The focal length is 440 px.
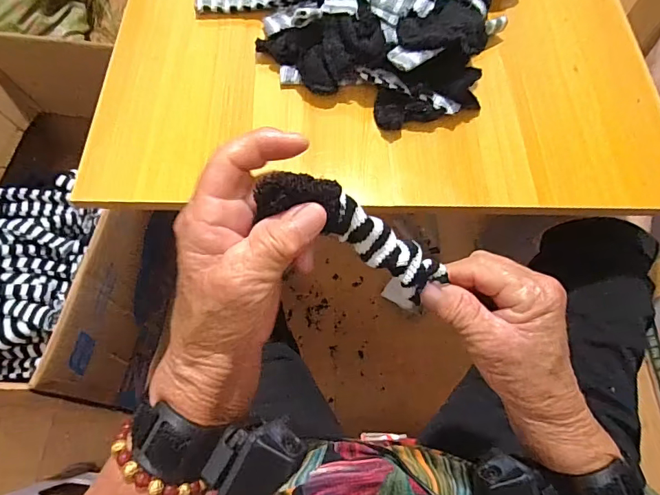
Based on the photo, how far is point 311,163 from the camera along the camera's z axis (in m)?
0.427

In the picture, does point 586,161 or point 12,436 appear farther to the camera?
point 12,436

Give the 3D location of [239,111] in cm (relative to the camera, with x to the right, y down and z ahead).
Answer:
(-9.3, -14.0, 45.1)

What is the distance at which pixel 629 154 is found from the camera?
1.422ft

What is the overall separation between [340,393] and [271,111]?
0.555 meters

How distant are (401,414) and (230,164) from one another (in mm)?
674

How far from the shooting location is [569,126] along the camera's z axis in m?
0.454

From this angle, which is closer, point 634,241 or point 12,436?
point 634,241

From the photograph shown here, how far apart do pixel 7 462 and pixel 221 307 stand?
2.700 ft

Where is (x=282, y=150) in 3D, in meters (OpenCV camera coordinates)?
(-0.025, -0.050, 0.226)

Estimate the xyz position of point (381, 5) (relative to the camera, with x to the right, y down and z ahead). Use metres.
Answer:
(0.054, -0.250, 0.455)

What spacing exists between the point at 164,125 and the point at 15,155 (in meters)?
0.546

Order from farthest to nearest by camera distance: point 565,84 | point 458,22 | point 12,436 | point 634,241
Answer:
point 12,436 → point 634,241 → point 565,84 → point 458,22

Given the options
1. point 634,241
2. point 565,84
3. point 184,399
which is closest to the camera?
point 184,399

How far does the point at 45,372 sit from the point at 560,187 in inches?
23.20

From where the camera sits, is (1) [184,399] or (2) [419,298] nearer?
(1) [184,399]

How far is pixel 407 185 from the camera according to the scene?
16.63 inches

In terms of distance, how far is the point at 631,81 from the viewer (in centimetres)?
47.8

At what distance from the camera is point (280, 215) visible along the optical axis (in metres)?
0.226

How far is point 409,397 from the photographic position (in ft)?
2.562

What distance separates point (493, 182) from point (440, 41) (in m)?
0.143

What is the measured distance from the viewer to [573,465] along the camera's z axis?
25.5cm

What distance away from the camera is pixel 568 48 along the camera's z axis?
1.633 feet
